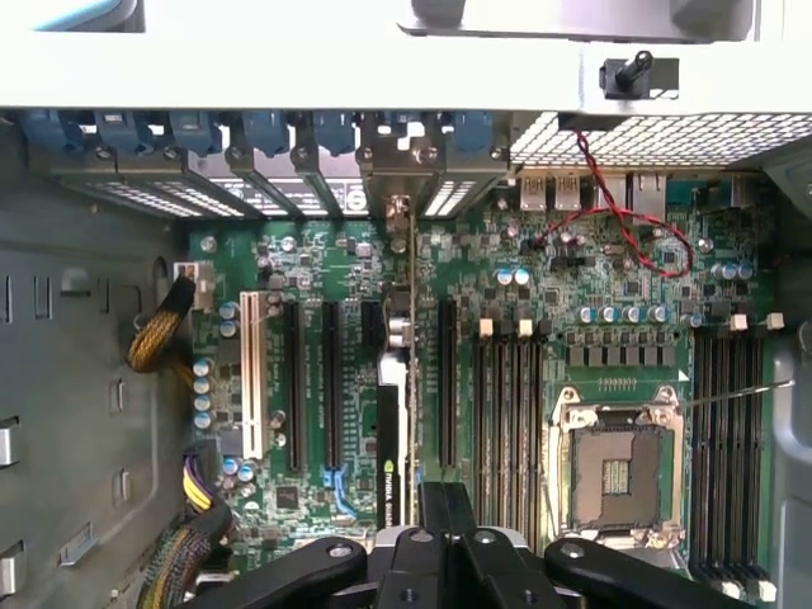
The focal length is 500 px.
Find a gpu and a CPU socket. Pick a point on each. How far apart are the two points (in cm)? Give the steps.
Gpu: at (393, 432), depth ≈ 20.1 cm
CPU socket: at (615, 470), depth ≈ 27.7 cm
Offset across the image ≈ 12.9 cm
Depth offset = 27.7 - 20.1 = 7.6 cm
Distance = sqrt(offset across the image^2 + depth offset^2) = sqrt(12.9^2 + 7.6^2) = 15.0 cm
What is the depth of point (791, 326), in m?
0.268
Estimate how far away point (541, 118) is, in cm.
16.9
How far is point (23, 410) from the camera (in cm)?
15.4
